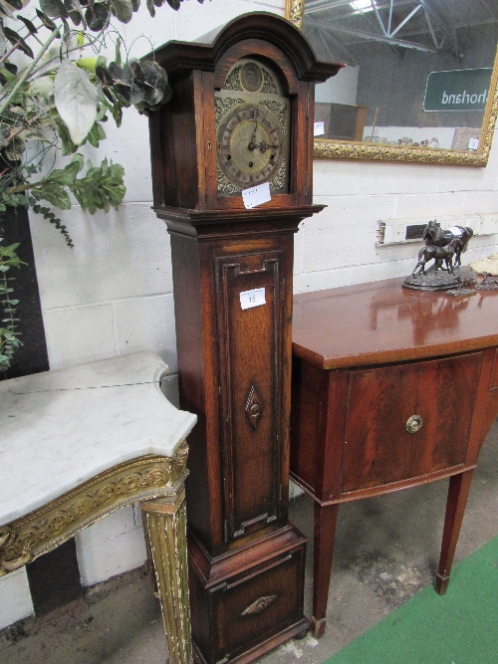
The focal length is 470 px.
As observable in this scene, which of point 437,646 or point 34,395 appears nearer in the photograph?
point 34,395

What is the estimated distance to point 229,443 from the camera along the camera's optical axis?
1.06 metres

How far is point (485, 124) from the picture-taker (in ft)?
6.30

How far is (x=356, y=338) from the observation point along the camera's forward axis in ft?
3.76

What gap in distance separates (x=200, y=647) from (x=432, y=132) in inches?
74.1

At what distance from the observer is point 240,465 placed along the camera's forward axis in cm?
110

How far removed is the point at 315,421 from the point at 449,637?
0.78m

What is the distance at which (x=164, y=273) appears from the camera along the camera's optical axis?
132cm

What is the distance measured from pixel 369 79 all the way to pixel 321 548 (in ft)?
4.84

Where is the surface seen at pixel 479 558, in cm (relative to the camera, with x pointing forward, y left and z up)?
(159, -79, -77)

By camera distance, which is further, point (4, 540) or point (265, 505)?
point (265, 505)

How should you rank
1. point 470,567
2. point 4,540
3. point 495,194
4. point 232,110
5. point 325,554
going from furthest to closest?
point 495,194 > point 470,567 > point 325,554 > point 232,110 > point 4,540

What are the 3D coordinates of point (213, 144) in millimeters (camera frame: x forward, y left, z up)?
(847, 64, 340)

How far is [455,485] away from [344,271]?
80 centimetres

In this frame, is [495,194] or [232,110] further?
[495,194]

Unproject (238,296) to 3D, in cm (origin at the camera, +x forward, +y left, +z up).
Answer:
(98, 2, 8)

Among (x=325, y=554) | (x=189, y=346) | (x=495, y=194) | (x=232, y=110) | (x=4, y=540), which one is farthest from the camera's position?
(x=495, y=194)

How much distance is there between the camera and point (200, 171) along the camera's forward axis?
2.77 feet

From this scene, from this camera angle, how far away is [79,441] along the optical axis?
833mm

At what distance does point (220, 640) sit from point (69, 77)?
126 centimetres

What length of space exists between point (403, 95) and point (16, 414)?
1620 millimetres

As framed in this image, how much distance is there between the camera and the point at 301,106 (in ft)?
3.08

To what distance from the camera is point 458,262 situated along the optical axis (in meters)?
1.72
